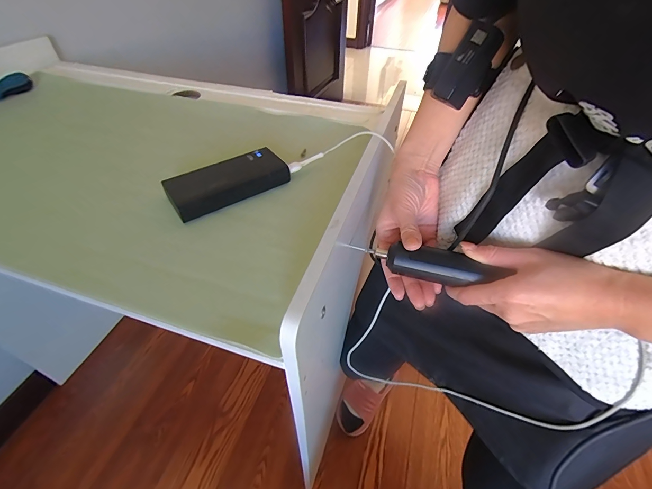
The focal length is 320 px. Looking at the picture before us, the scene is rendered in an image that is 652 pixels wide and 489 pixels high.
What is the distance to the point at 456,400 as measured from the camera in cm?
41.5

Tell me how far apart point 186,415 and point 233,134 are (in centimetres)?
78.5

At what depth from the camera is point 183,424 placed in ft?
2.846

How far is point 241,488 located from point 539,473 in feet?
2.342

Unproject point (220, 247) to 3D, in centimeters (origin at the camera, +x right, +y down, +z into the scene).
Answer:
(-11.3, 0.3, 34.0)

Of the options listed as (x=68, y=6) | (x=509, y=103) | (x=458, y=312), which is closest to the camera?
(x=509, y=103)

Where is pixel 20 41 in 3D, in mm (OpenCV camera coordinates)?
(-624, -415, 646)

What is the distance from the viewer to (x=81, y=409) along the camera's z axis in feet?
3.008

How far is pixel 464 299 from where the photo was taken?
0.992 ft

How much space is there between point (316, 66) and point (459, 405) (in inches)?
76.97

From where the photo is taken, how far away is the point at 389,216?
353 millimetres

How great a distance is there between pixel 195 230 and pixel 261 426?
29.26 inches

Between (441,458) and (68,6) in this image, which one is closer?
(68,6)

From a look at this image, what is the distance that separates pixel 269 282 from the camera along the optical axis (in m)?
0.303

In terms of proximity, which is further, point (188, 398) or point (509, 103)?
point (188, 398)

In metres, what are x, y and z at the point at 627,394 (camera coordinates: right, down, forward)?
(0.265, 0.131, 0.278)

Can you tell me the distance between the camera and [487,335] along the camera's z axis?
1.206 feet

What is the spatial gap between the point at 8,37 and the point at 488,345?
3.212ft

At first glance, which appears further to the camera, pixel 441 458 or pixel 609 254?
pixel 441 458

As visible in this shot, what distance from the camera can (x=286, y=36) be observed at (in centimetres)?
159.2

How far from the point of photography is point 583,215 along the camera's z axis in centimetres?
22.5

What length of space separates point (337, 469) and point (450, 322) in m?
0.646

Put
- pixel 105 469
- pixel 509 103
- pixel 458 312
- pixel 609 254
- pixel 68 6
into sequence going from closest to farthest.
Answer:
pixel 609 254 → pixel 509 103 → pixel 458 312 → pixel 68 6 → pixel 105 469
